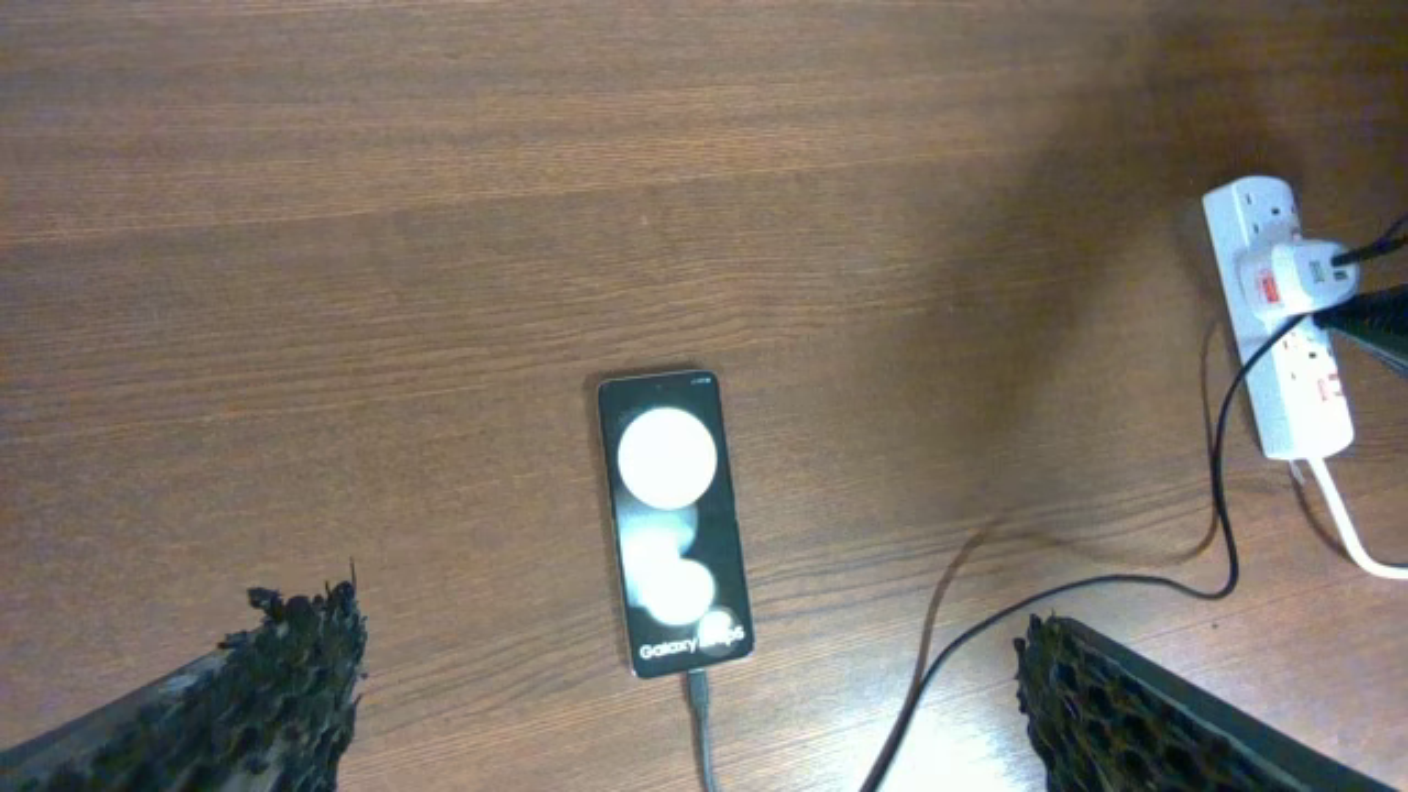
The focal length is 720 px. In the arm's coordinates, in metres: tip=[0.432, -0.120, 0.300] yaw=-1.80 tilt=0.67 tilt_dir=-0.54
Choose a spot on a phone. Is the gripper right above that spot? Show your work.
Phone: pixel (663, 408)
Going straight down, the gripper lands at: (569, 552)
Gap right in the image ≈ 0.049 m
Gap up in the image ≈ 0.080 m
Image right, in the arm's axes = (cos(yaw), sin(yaw)) = (cos(-1.80), sin(-1.80)) = (-0.227, -0.974)
Image up, in the arm's axes = (-sin(yaw), cos(yaw)) = (0.974, -0.227)
Move = gap right * image right + gap up * image up = 0.049 * (-0.227, -0.974) + 0.080 * (0.974, -0.227) = (0.067, -0.066) m
New position = tip + move = (0.432, -0.120) + (0.067, -0.066) = (0.499, -0.186) m
Distance to move = sqrt(0.067^2 + (-0.066)^2) = 0.094 m
Lined up (within 0.02 m)? 0.094 >= 0.02, so no
